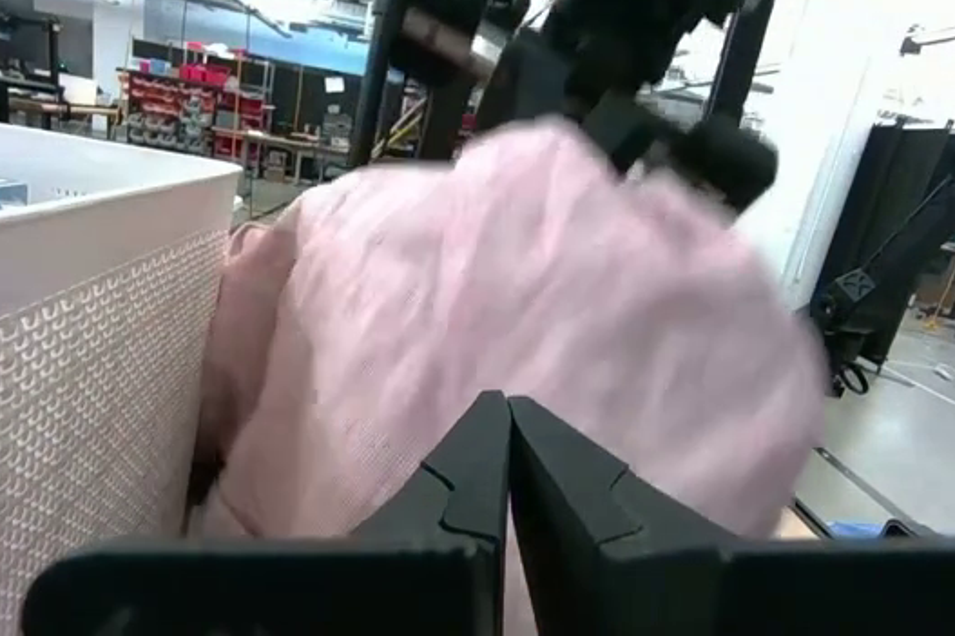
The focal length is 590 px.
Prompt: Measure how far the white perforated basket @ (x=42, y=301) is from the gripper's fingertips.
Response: roughly 12.3 cm

